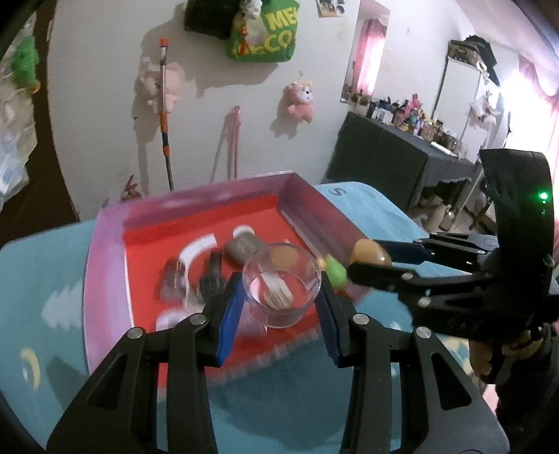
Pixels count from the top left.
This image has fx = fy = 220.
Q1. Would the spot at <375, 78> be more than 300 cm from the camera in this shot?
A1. No

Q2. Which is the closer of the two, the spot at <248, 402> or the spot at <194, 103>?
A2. The spot at <248, 402>

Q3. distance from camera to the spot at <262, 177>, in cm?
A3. 33.4 cm

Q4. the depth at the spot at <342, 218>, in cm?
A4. 28.6 cm

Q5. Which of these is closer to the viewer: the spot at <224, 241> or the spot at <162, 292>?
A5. The spot at <162, 292>

